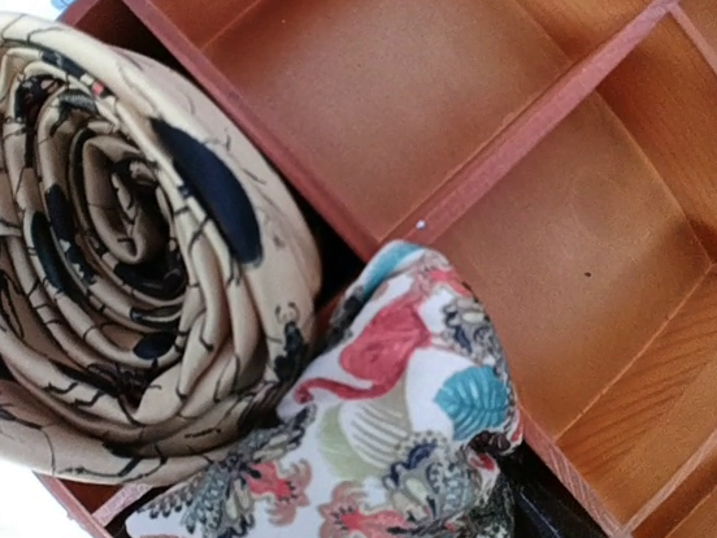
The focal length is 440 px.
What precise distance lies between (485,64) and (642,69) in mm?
45

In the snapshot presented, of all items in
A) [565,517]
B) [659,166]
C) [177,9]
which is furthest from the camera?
[659,166]

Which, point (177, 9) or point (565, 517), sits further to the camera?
point (177, 9)

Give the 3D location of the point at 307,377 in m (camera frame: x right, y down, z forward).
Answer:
(-0.008, 0.016, 0.064)

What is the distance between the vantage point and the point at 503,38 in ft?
0.38

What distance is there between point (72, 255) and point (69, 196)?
0.047 ft

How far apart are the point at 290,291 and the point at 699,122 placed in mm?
108

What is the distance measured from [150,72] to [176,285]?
41 mm

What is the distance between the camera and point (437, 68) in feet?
0.38

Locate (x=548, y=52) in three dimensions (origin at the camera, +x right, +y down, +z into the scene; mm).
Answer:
(58, -65, 115)

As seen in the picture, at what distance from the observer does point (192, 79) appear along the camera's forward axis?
0.07 m

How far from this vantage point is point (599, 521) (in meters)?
0.08

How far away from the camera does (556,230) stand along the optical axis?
118mm

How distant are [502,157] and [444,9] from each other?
0.07m

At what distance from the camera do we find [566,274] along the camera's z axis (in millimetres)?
119

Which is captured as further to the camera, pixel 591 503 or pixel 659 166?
pixel 659 166

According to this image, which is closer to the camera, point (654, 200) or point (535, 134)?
point (535, 134)

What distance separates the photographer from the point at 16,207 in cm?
6.6

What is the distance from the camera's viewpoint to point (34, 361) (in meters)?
0.06

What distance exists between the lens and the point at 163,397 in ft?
0.21

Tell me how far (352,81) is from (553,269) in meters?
0.08

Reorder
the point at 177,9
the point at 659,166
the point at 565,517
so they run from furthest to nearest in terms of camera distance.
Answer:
the point at 659,166 → the point at 177,9 → the point at 565,517

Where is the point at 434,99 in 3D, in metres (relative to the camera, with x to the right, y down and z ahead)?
(0.021, -0.047, 0.116)
